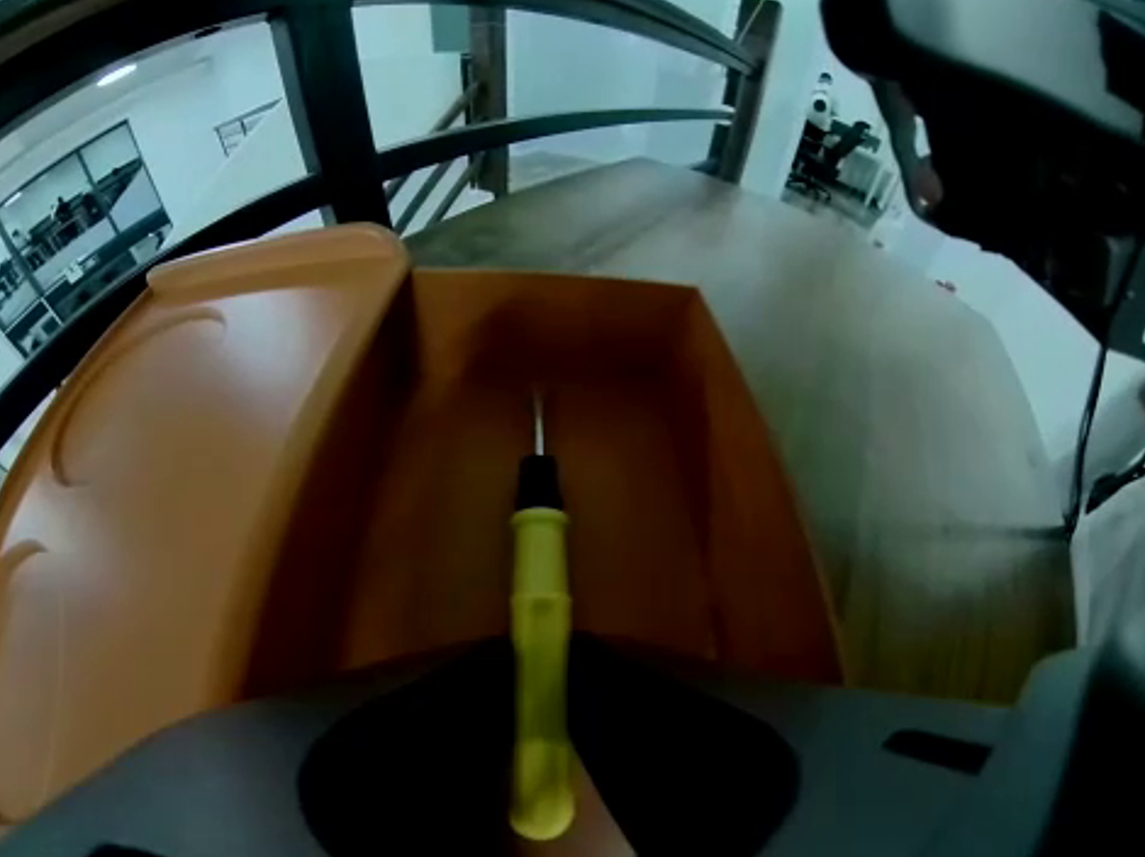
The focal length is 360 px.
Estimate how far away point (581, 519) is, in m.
0.128
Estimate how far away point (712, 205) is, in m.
0.339
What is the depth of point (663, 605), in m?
0.113
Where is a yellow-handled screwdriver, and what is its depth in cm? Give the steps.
Location: (537, 631)
Opposite edges: (510, 619), (571, 619)
Apparent span = 571 - 510 = 61 px
True span ≈ 1.8 cm
Distance = focal length × true span / apparent span = 360 × 1.8 / 61 = 10.6 cm
